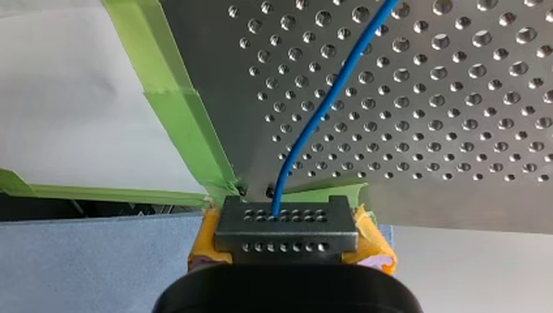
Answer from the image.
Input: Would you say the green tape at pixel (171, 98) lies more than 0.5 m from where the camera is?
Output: nope
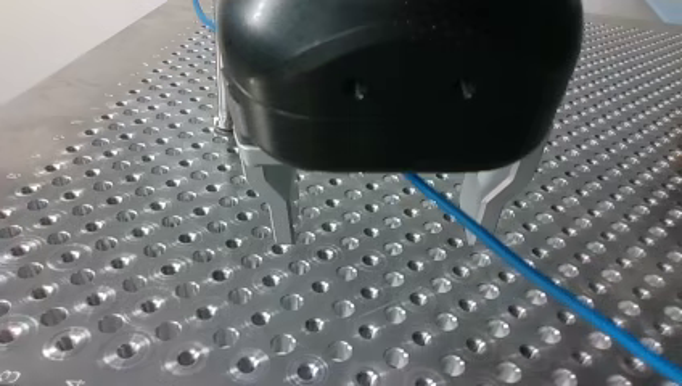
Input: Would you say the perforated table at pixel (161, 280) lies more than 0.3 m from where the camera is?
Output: nope
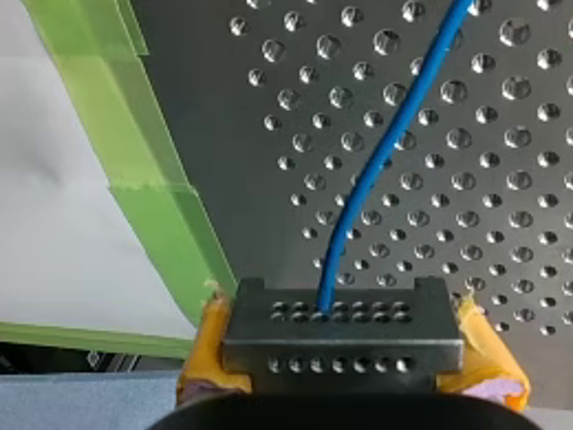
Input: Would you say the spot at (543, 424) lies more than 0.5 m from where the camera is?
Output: nope
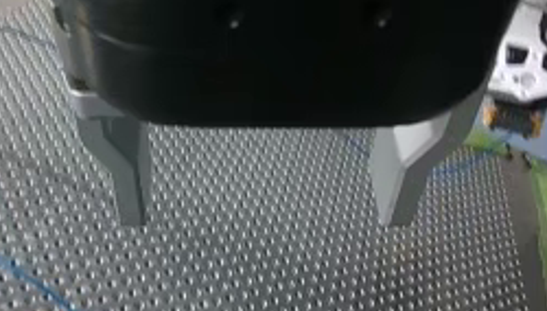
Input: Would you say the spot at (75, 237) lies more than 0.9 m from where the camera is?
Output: nope
